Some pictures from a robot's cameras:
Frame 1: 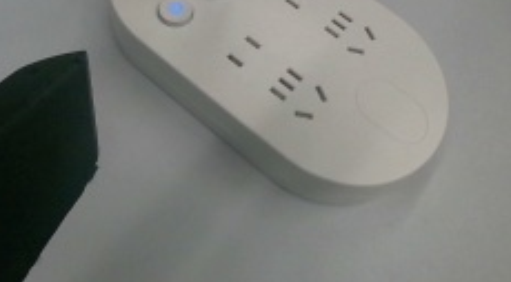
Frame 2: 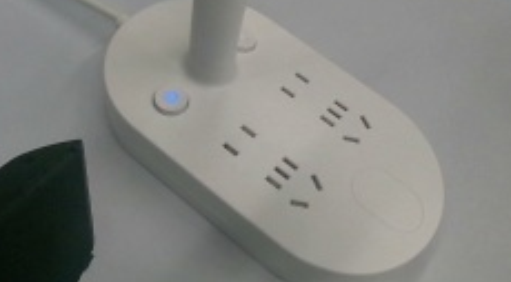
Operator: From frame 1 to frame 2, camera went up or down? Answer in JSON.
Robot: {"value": "up"}
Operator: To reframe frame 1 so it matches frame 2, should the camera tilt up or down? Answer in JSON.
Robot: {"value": "up"}
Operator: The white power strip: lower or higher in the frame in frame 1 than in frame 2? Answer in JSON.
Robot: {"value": "higher"}
